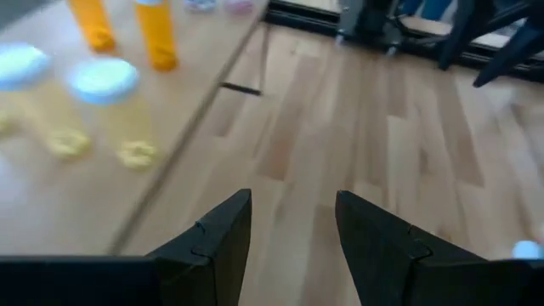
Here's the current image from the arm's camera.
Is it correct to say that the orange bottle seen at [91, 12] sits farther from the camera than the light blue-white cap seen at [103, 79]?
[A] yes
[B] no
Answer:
A
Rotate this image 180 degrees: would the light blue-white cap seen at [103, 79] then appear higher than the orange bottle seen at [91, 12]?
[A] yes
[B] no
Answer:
A
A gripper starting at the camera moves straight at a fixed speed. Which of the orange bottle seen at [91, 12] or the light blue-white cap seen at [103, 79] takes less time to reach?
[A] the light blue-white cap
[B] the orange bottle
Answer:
A
